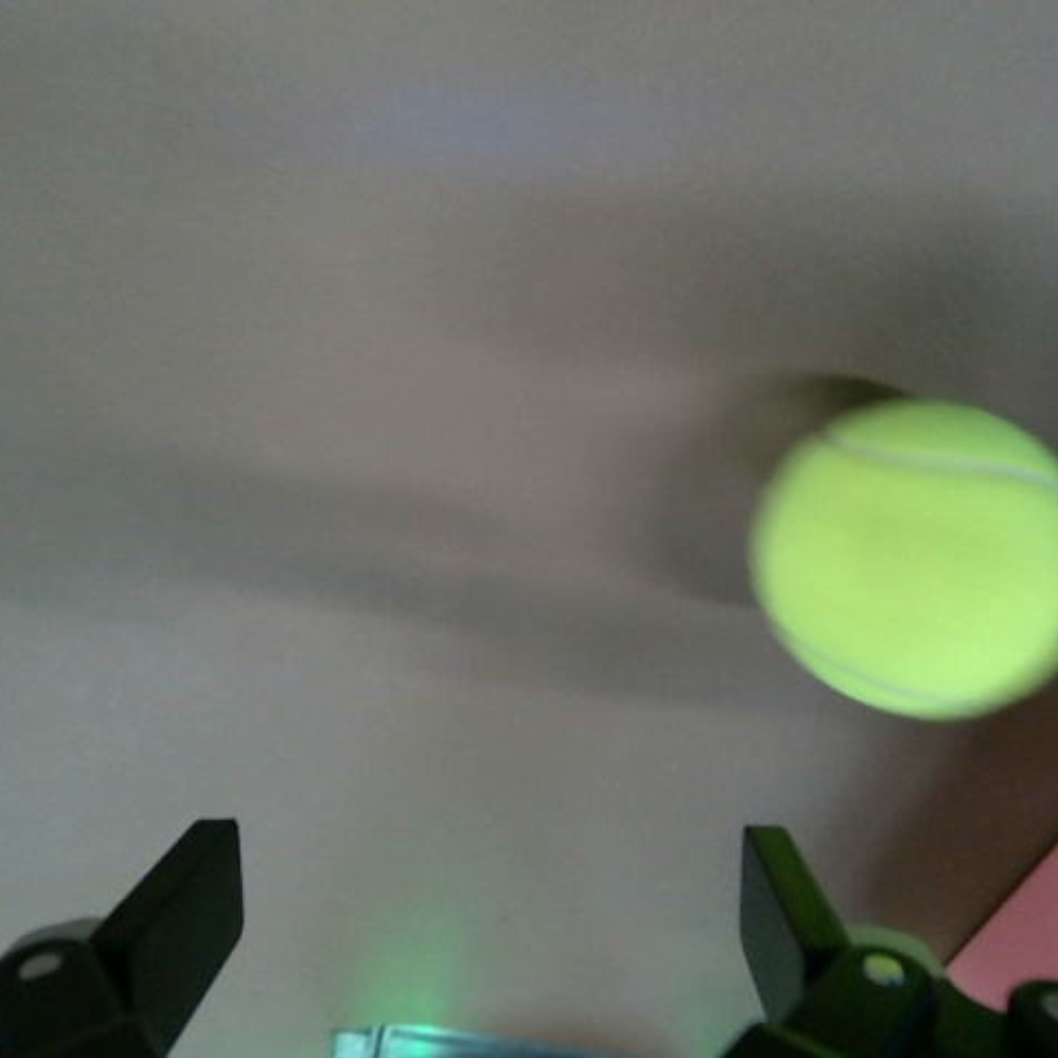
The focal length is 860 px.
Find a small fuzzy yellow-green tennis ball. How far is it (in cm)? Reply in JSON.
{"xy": [929, 563], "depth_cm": 13.0}
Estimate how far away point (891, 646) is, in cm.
13.4
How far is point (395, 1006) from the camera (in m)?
0.306
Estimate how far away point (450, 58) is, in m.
0.129
